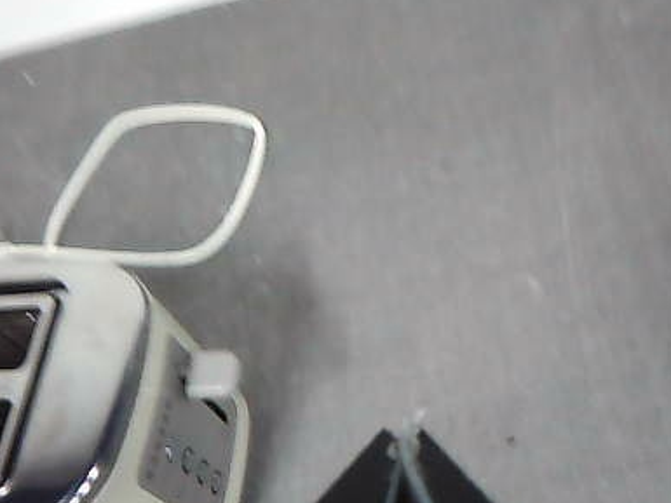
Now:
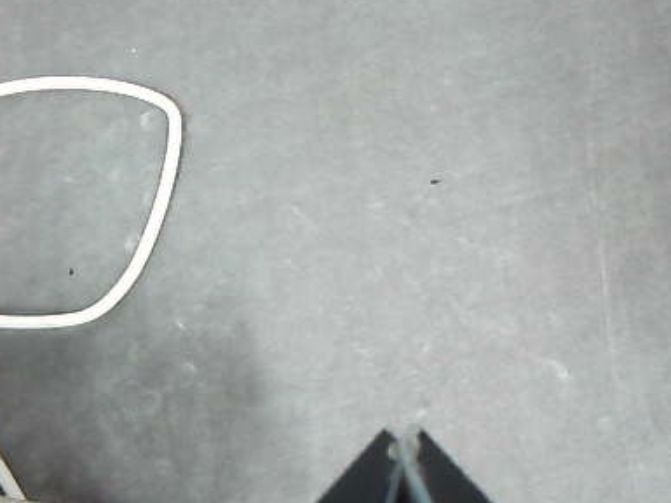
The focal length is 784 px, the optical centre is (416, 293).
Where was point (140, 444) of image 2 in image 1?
[227, 338]
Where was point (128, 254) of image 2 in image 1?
[222, 218]
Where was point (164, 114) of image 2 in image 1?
[252, 129]
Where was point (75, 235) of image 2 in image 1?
[185, 207]
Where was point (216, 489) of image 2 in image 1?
[281, 365]
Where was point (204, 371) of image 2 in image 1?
[275, 290]
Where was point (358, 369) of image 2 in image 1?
[386, 286]
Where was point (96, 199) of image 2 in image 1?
[201, 184]
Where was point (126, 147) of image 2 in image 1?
[224, 150]
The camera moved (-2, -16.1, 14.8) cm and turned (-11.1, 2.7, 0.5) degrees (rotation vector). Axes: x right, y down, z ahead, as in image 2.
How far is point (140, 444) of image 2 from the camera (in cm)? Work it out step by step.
Same point in image 1: (227, 338)
Lens distortion: small
Without the rotation = (227, 338) rotated by (11.1, -2.7, -0.5) degrees = (185, 187)
Shift in y = 187 − 444 = -257 px
Pixels from centre = 187 − 293 = -106 px
Depth = (focal length × move down − pixels from centre × move ahead) ÷ shift = (784 × (-16.1) − (-106) × 14.8) ÷ (-257) = (-12622.4 − (-1568.8)) ÷ (-257) = -11053.6 ÷ (-257) = 43.0 cm
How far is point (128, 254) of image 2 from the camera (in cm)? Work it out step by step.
Same point in image 1: (222, 218)
Lens distortion: small
Without the rotation = (222, 218) rotated by (11.1, -2.7, -0.5) degrees = (172, 60)
Shift in y = 60 − 254 = -194 px
Pixels from centre = 60 − 293 = -233 px
Depth = (focal length × move down − pixels from centre × move ahead) ÷ shift = (784 × (-16.1) − (-233) × 14.8) ÷ (-194) = (-12622.4 − (-3448.4)) ÷ (-194) = -9174 ÷ (-194) = 47.3 cm
